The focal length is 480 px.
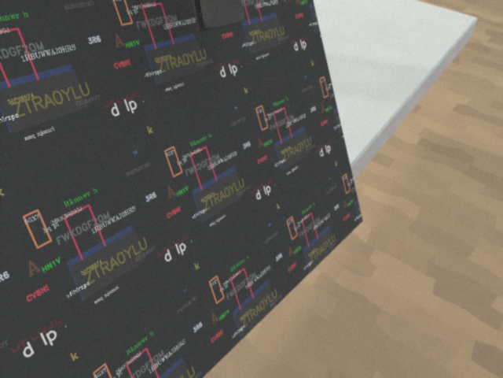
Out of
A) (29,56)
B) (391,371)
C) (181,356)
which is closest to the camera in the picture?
(29,56)

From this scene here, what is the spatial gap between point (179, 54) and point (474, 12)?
2149 millimetres

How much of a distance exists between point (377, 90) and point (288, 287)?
0.290m

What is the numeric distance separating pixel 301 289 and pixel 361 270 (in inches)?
5.91

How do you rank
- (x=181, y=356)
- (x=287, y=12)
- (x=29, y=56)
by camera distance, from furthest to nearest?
1. (x=287, y=12)
2. (x=181, y=356)
3. (x=29, y=56)

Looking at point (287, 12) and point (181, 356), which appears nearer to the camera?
point (181, 356)

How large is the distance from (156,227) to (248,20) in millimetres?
107

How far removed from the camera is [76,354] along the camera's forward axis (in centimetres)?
16.0

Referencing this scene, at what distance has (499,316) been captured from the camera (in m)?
1.019

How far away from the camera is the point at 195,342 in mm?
198

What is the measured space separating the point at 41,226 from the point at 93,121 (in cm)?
3.9

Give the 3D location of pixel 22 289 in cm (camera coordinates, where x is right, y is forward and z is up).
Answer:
(-7.0, 14.7, -3.1)

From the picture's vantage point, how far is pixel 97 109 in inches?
6.55

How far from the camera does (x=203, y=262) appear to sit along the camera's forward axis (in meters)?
0.202

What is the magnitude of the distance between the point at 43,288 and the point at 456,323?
1018mm

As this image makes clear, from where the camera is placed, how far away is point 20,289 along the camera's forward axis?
0.146 meters

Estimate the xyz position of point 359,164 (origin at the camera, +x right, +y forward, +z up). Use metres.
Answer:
(0.094, 0.418, 0.021)

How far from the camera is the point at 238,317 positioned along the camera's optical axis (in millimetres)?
218

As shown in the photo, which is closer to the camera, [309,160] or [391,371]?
[309,160]

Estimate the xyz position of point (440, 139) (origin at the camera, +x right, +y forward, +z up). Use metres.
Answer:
(0.557, 1.422, 0.145)

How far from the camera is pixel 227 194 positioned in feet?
0.700

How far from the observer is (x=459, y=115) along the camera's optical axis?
4.939 feet

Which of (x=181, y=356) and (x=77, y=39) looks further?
(x=181, y=356)
